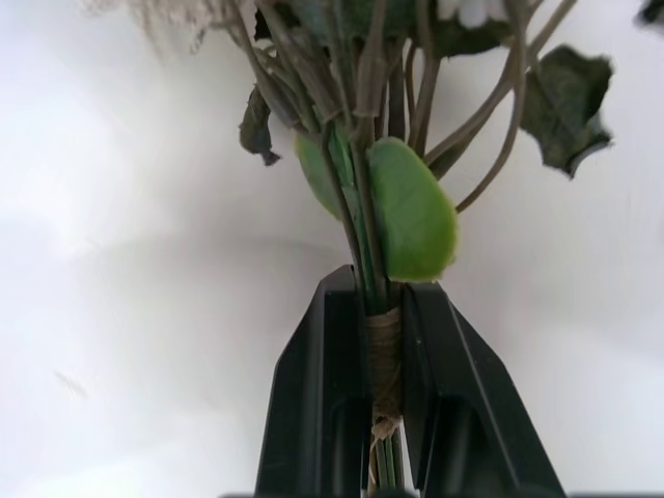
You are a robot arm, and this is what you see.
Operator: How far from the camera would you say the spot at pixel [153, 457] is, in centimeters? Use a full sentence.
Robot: The estimated depth of the spot at pixel [153, 457] from the camera is 12.6 centimetres.
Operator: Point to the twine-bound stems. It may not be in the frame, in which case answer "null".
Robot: [383, 347]
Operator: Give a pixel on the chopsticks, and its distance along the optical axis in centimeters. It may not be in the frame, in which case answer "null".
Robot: null
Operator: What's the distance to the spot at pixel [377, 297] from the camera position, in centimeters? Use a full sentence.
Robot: Measured from the camera, the spot at pixel [377, 297] is 8.2 centimetres away.
